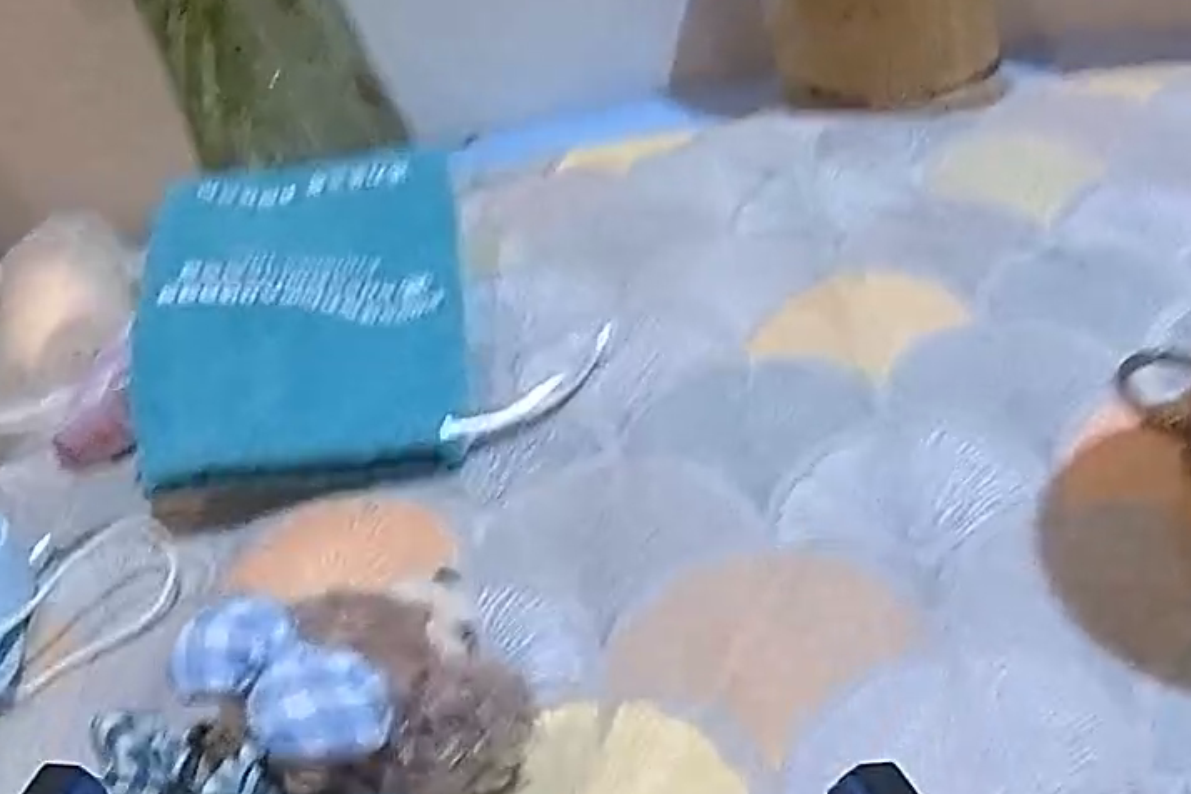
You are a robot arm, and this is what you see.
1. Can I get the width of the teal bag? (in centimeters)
9.0 cm
